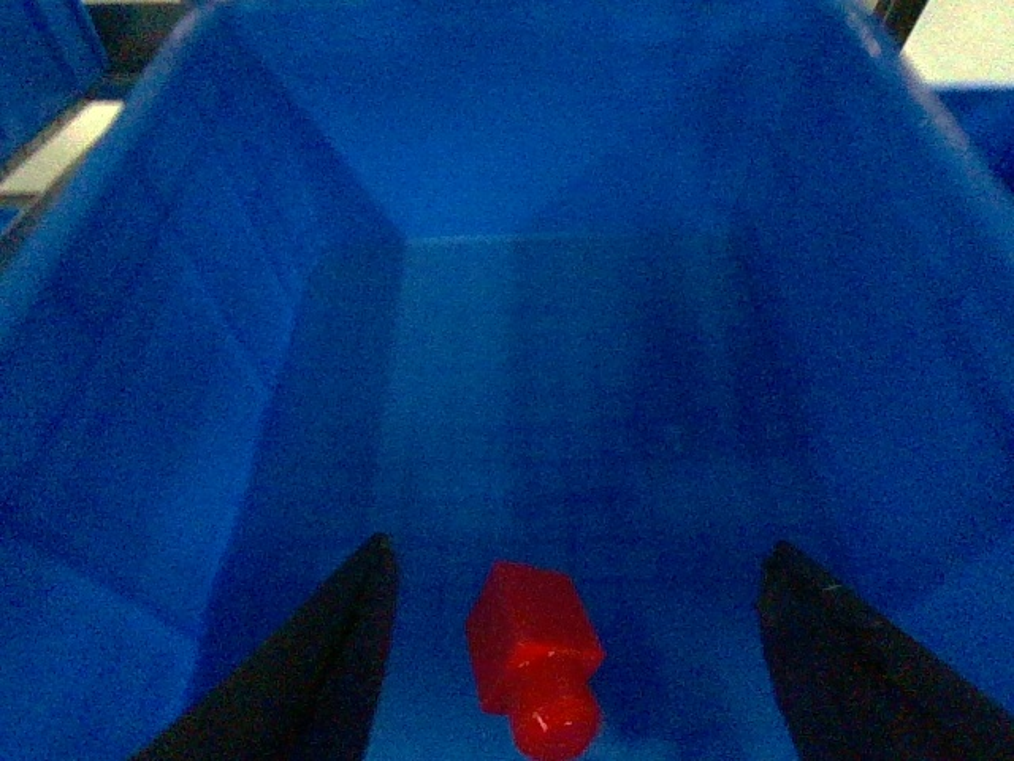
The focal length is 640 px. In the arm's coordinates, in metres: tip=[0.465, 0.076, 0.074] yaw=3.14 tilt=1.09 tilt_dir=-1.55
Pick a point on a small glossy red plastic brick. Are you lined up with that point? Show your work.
Small glossy red plastic brick: pixel (534, 657)
Going straight down, the gripper lands at: (563, 675)
Gap right in the image ~ -0.010 m
Gap up in the image ~ 0.005 m
Image right, in the arm's axes = (cos(yaw), sin(yaw)) = (cos(3.14), sin(3.14)) = (-1.000, 0.002)
Image up, in the arm's axes = (-sin(yaw), cos(yaw)) = (-0.002, -1.000)
Move = gap right * image right + gap up * image up = -0.010 * (-1.000, 0.002) + 0.005 * (-0.002, -1.000) = (0.010, -0.005) m
Target = tip + move = (0.465, 0.076) + (0.010, -0.005) = (0.475, 0.071) m
Distance to move = sqrt(0.010**2 + (-0.005)**2) = 0.011 m
Lined up (within 0.02 m)? 0.011 < 0.02, so yes
